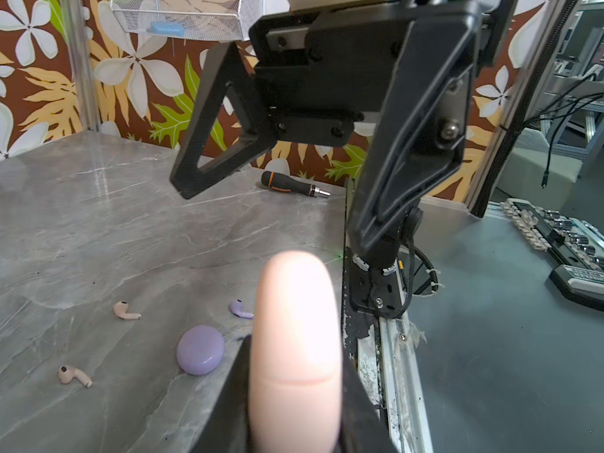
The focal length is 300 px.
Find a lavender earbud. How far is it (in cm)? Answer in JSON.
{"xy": [238, 310], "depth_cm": 37.9}
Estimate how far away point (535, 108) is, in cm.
58.5
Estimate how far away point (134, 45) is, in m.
0.746
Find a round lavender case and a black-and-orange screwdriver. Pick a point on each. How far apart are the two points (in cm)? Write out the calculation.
Round lavender case: pixel (200, 356), depth: about 30.9 cm
Black-and-orange screwdriver: pixel (289, 184), depth: about 65.2 cm
Offset in the image plane: about 19.1 cm
Depth offset = 65.2 - 30.9 = 34.3 cm
Total distance = sqrt(offset in the image plane^2 + depth offset^2) = sqrt(19.1^2 + 34.3^2) = 39.3 cm
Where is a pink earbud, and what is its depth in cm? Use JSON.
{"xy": [122, 310], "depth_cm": 35.5}
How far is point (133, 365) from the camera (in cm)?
31.1
